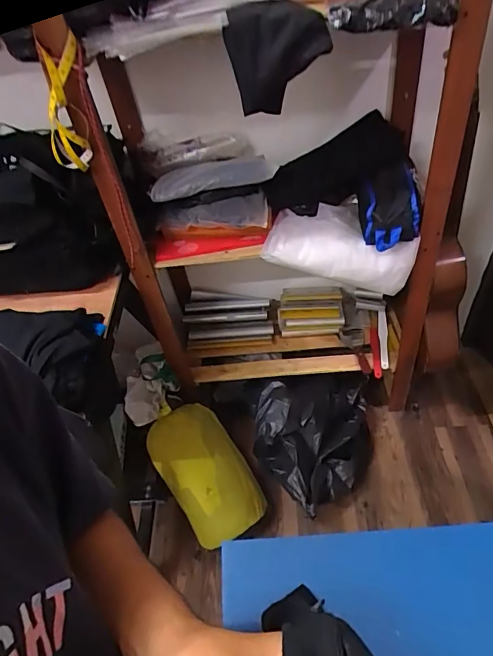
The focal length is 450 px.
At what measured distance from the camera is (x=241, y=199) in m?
1.155

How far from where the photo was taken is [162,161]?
1251 millimetres

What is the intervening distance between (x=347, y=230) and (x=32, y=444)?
97.9cm

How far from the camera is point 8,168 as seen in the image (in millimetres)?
1162

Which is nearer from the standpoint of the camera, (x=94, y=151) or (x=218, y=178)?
(x=94, y=151)

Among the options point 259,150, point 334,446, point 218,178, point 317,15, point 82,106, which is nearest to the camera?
point 317,15

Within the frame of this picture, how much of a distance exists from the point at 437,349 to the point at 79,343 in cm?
106.7

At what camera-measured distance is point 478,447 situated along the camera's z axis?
1615 millimetres

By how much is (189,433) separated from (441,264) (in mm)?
896

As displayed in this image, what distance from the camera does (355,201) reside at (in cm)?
132.2

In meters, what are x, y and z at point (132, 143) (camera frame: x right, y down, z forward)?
(-0.321, -0.522, 1.261)

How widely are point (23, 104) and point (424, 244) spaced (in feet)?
3.595

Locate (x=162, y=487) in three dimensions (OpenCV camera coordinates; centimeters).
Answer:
(-26.4, 50.6, 141.3)

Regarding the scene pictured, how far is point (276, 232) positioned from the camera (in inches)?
47.13

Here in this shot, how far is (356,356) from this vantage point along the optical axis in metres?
1.533

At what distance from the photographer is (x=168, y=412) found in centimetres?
140.6

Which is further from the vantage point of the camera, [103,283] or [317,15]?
[103,283]

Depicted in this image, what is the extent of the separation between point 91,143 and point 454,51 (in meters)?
0.738

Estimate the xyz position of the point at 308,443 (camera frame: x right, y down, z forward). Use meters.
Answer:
(0.202, 0.377, 1.462)

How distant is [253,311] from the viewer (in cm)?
164.1

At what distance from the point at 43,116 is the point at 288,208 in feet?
2.232

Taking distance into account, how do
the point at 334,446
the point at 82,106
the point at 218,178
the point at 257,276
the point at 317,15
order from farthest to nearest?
the point at 257,276, the point at 334,446, the point at 218,178, the point at 82,106, the point at 317,15

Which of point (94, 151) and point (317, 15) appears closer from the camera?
point (317, 15)
